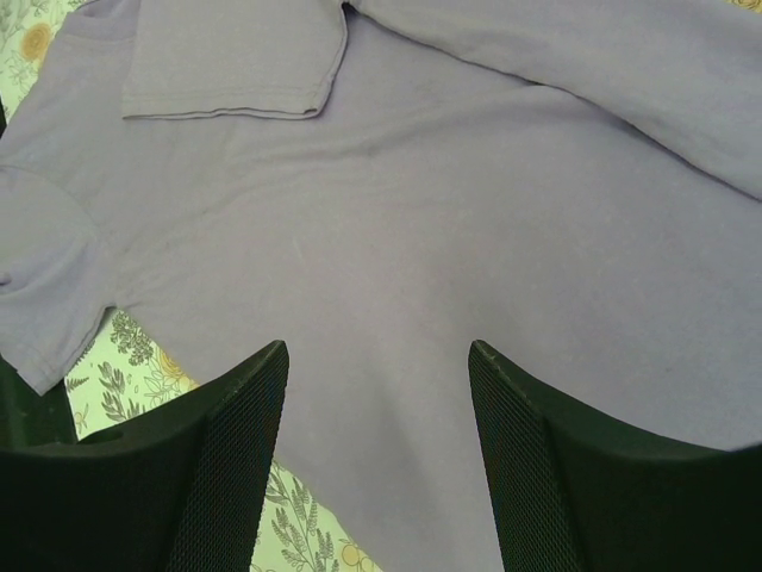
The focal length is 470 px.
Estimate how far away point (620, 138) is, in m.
0.265
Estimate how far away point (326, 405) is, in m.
0.292
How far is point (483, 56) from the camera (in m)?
0.299
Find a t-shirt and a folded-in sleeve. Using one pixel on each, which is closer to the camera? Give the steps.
T-shirt: at (450, 203), depth ≈ 29.0 cm
Folded-in sleeve: at (56, 273), depth ≈ 38.4 cm
Compare the depths: 29.0 < 38.4
Closer to the camera: t-shirt
